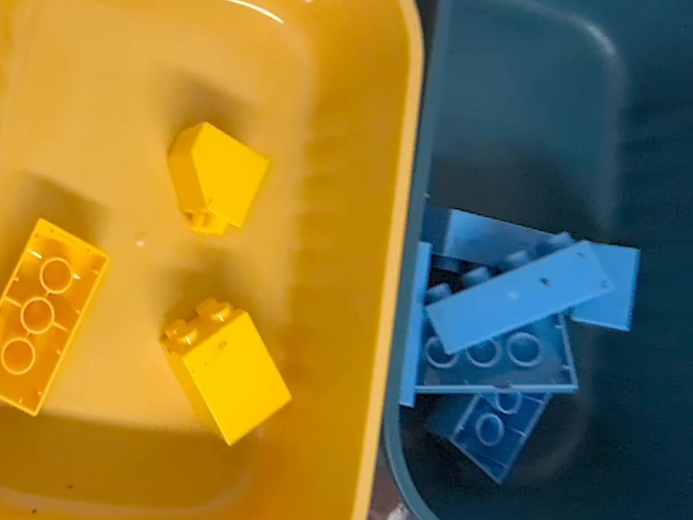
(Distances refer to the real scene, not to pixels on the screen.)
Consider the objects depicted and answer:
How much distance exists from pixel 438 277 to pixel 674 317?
114 mm

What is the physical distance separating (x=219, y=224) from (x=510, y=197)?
164mm

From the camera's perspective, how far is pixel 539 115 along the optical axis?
0.376 meters

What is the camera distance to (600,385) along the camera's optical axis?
1.278 ft

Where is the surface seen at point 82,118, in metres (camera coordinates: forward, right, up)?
(0.260, -0.108, 0.055)

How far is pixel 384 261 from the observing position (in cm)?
26.3

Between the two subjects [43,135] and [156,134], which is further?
[156,134]

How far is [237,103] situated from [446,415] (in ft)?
0.525

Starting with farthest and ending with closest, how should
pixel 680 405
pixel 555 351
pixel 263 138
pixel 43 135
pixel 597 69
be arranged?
pixel 597 69
pixel 680 405
pixel 555 351
pixel 263 138
pixel 43 135

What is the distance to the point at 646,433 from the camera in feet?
1.215

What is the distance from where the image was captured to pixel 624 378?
1.255 ft

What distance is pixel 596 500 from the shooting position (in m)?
0.362

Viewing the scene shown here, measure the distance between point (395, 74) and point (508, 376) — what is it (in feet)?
0.438

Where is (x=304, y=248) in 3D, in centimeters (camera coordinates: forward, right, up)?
(30.3, -2.0, 0.5)

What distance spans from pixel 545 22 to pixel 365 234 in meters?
0.169

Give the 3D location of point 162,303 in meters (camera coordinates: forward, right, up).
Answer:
(0.282, -0.078, -0.018)

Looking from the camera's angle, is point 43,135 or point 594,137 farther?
point 594,137

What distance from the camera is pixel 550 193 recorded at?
382 mm

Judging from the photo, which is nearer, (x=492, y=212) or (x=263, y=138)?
(x=263, y=138)

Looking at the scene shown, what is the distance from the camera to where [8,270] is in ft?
0.811

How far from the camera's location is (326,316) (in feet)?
0.941

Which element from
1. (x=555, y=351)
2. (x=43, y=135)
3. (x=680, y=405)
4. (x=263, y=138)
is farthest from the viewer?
(x=680, y=405)

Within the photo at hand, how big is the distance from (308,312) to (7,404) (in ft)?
0.428
